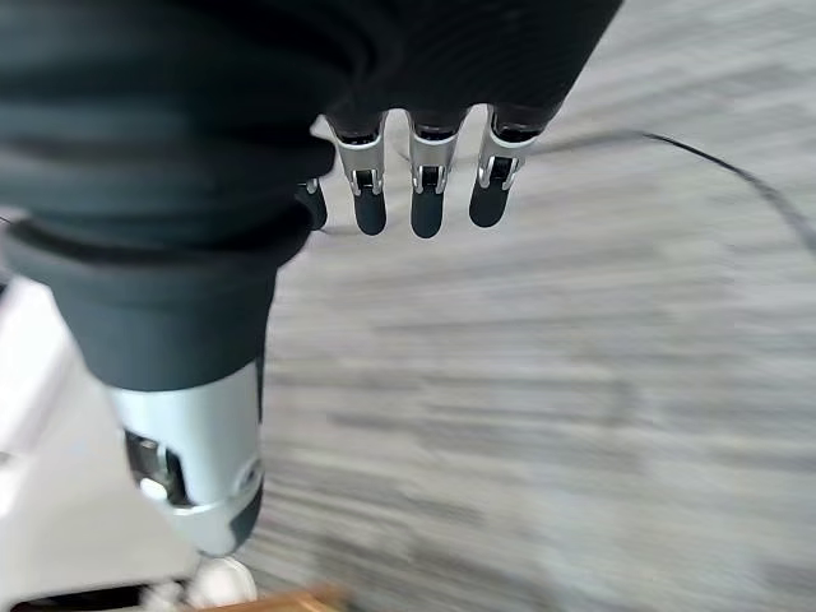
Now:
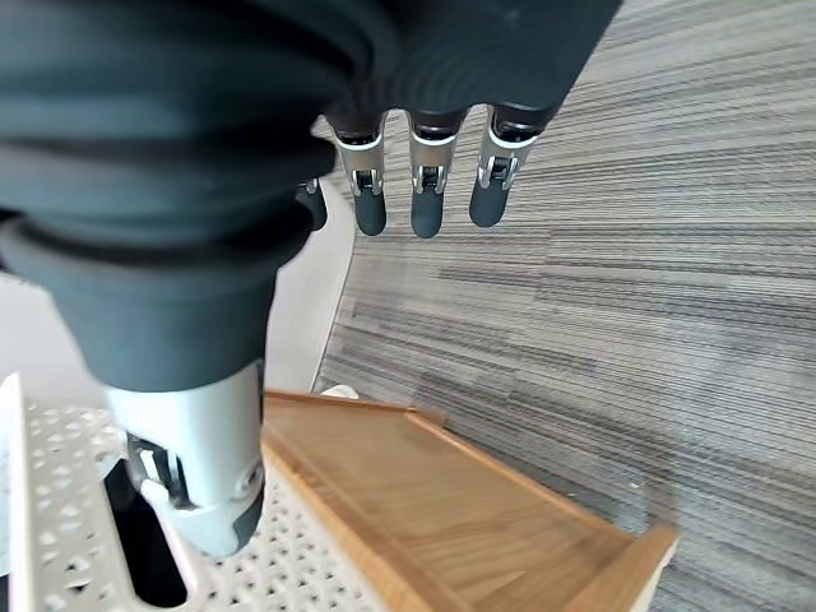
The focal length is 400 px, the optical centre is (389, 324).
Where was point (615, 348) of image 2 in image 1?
[494, 497]
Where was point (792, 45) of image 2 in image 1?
[582, 235]
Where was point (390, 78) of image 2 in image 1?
on the gripper
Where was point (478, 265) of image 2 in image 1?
[367, 415]
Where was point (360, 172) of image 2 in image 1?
on the gripper
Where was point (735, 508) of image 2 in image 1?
out of view
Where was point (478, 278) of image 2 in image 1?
[368, 428]
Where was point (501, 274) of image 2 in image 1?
[389, 424]
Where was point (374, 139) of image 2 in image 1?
on the gripper
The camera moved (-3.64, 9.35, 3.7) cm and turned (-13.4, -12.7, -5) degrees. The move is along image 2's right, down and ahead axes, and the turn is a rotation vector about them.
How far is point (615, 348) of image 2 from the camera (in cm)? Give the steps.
In image 1: (494, 497)
Lens distortion: small
Corrected for the turn = (494, 497) rotated by (13.4, 12.7, 5) degrees = (572, 416)
Parallax in y = 416 - 348 = 68 px
Pixels from centre = 416 - 324 = 92 px
Depth = (focal length * move down - pixels from centre * move ahead) / parallax = (400 * 9.35 - 92 * 3.7) / 68 = (3740 - 340.4) / 68 = 3399.6 / 68 = 50.0 cm
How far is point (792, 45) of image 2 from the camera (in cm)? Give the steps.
In image 1: (582, 235)
Lens distortion: too large to triangulate
Depth by eye ~ 45.4 cm
